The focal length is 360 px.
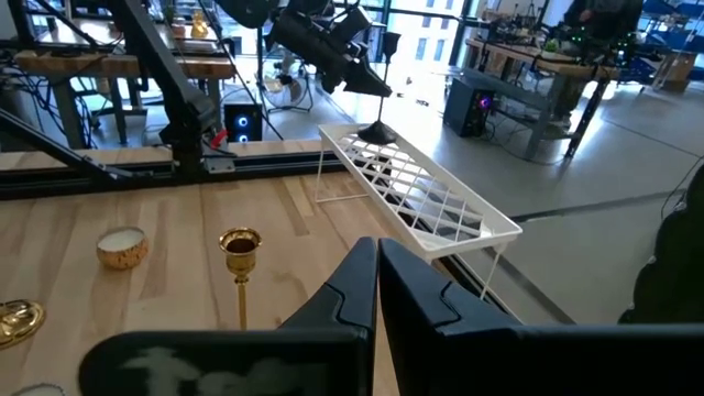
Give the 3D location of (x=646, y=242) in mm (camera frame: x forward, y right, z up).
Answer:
(2299, 1928, -309)

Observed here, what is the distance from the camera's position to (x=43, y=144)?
22.16 inches

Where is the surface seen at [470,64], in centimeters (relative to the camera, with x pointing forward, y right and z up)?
(379.8, 128.1, 139.7)

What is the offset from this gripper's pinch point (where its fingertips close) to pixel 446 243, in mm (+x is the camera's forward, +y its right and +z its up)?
(269, 91, -33)

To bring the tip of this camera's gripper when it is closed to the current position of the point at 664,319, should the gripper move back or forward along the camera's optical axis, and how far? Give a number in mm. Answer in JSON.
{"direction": "forward", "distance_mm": 72}

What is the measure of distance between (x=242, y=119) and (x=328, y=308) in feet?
7.599

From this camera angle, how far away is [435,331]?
2.39 inches

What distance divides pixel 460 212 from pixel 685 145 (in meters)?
5.153

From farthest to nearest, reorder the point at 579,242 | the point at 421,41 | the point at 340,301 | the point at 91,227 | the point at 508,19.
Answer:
1. the point at 421,41
2. the point at 508,19
3. the point at 579,242
4. the point at 91,227
5. the point at 340,301

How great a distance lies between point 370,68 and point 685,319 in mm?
499

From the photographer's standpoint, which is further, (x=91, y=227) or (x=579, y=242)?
(x=579, y=242)

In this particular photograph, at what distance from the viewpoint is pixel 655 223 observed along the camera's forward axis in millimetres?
2522

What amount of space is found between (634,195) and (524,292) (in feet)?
6.107

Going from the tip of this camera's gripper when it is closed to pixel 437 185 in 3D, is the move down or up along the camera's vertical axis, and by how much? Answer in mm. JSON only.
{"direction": "up", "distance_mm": 33}

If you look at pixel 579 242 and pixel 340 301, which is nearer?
pixel 340 301

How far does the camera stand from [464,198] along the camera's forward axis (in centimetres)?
46.7

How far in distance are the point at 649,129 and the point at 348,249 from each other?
17.493 feet

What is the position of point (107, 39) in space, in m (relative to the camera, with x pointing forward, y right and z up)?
(1.537, -1.057, 0.679)

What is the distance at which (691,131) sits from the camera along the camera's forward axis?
14.517ft

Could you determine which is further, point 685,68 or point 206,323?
point 685,68

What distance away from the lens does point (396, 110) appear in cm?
411.8

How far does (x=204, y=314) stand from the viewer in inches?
17.52

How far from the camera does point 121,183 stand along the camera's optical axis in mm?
645

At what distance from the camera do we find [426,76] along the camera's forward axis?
4666 mm

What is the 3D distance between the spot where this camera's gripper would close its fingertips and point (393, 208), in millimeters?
321

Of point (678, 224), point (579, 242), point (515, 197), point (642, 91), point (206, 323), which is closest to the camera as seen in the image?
point (678, 224)

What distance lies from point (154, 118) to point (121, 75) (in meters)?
1.472
